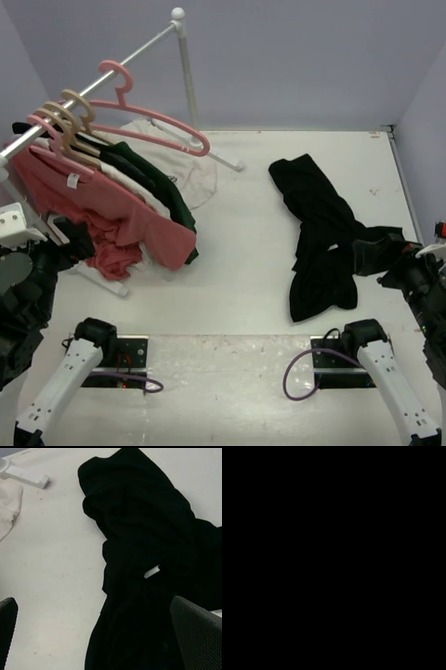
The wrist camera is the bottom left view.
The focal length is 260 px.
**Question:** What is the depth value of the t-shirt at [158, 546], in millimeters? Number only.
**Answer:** 450

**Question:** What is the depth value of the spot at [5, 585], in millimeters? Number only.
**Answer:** 581

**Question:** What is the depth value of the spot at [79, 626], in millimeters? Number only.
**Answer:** 490

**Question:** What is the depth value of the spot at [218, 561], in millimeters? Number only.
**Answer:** 444

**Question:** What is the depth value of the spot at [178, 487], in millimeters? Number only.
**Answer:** 556

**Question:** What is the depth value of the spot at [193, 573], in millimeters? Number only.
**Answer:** 428

